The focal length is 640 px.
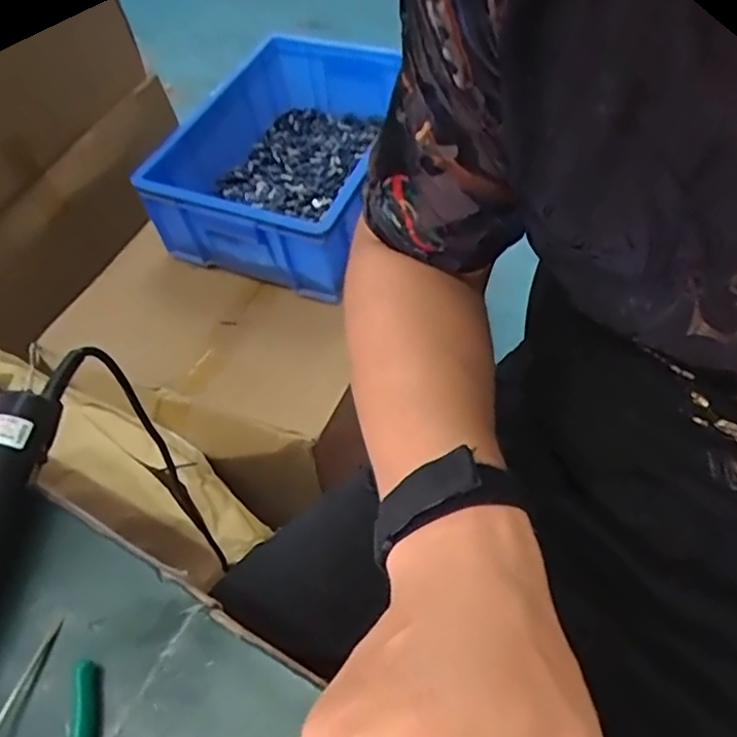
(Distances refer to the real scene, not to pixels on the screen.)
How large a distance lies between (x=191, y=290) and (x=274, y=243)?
253 mm

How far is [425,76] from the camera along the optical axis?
0.306 meters

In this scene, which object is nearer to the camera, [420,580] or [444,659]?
[444,659]

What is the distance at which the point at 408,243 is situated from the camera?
36.5 centimetres

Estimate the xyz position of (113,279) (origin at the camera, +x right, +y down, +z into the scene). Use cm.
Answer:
(-35.6, -12.5, 89.3)

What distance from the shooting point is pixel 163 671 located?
0.296 m

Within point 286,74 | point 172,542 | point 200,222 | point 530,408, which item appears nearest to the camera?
point 530,408

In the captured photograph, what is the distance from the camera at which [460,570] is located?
0.763 feet

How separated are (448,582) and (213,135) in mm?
902

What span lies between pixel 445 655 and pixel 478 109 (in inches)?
9.11

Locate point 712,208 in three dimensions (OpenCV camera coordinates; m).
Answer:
(0.128, -0.060, 0.237)

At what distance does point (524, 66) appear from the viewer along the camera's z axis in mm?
257

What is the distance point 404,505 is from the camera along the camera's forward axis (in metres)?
0.272

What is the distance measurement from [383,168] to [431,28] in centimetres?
8.8

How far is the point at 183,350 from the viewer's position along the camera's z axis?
1.051m

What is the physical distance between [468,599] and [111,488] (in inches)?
23.63

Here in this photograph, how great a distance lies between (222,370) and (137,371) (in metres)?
0.233

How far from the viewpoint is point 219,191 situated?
1.012 meters

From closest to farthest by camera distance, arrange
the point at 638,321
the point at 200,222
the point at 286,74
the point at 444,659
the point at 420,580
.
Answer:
the point at 444,659, the point at 420,580, the point at 638,321, the point at 200,222, the point at 286,74

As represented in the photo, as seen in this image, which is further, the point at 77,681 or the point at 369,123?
the point at 369,123

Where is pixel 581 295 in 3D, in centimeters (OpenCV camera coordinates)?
(11.3, -3.9, 34.0)

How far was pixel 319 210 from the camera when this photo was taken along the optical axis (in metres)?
0.935

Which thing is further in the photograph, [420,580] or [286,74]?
[286,74]
